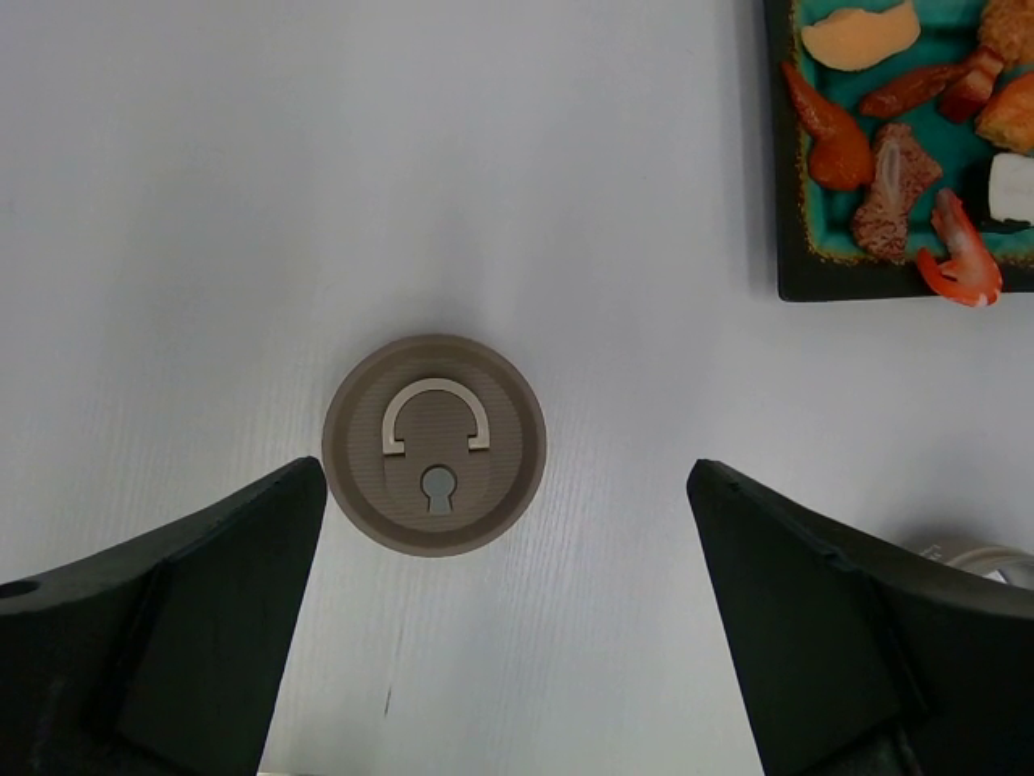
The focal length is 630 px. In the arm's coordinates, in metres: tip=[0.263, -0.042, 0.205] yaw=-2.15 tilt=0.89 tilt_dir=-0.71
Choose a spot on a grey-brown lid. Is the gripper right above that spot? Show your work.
Grey-brown lid: at (437, 427)
Spot straight below the gripper: (461, 436)
Error right in the picture ≈ -0.013 m
Error up in the picture ≈ 0.005 m
Picture right, in the arm's axes = (cos(yaw), sin(yaw)) = (cos(-2.15), sin(-2.15)) = (-0.547, -0.837)
Picture up, in the arm's axes = (-sin(yaw), cos(yaw)) = (0.837, -0.547)
Move = error right · picture right + error up · picture up = -0.013 · (-0.547, -0.837) + 0.005 · (0.837, -0.547) = (0.011, 0.008) m
Goal = tip + move = (0.263, -0.042) + (0.011, 0.008) = (0.274, -0.034) m
Length of the move = √(0.011² + 0.008²) = 0.014 m
Lined up (within 0.02 m)? 0.014 < 0.02, so yes
